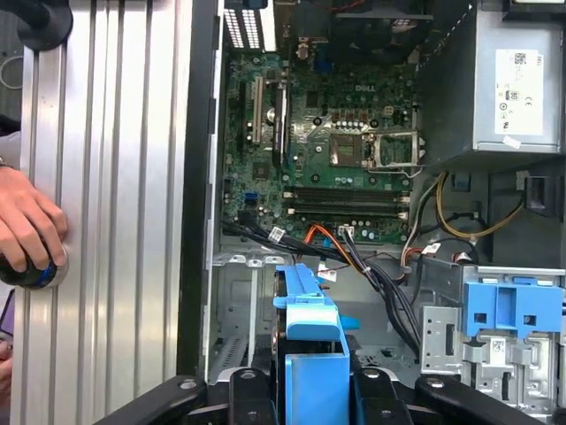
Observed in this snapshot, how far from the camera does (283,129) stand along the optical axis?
39.0 cm

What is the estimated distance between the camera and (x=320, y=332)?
122 millimetres

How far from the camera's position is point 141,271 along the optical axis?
486 millimetres

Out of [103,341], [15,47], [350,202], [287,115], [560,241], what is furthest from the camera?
[15,47]

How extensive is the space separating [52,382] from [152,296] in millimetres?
186

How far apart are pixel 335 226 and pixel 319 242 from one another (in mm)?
37

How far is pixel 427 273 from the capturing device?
377 millimetres

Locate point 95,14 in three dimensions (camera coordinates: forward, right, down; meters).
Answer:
(0.492, -0.264, -0.286)

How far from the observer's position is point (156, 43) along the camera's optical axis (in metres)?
0.49

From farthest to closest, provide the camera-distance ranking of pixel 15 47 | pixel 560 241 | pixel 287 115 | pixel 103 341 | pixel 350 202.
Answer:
pixel 15 47 → pixel 103 341 → pixel 350 202 → pixel 287 115 → pixel 560 241

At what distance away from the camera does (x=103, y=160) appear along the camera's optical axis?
1.597 feet

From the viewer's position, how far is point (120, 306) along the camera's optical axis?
482 millimetres

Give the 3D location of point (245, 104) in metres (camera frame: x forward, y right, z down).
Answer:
(0.458, -0.046, -0.147)

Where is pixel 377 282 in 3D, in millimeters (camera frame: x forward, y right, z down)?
(396, 109, 74)

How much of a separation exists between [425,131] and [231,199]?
26.0 cm

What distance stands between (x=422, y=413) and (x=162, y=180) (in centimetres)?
44.6

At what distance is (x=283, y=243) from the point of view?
0.39 metres

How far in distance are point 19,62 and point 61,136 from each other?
1197mm

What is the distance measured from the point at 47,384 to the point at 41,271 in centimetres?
16.6

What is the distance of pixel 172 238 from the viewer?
0.49m

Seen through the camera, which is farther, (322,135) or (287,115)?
(322,135)

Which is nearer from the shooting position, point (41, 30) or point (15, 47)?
point (41, 30)

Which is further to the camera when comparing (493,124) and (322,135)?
(322,135)
